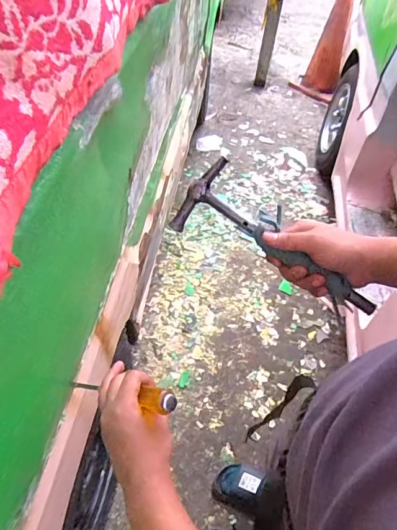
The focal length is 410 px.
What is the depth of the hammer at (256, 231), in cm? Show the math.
Edges: (176, 213), (377, 307)
Actual span across the view ≈ 25.9 cm
Apparent span = sqrt((377 - 176)^2 + (307 - 213)^2) = 222 px
Depth = focal length * actual span / apparent span = 410 * 25.9 / 222 = 47.8 cm
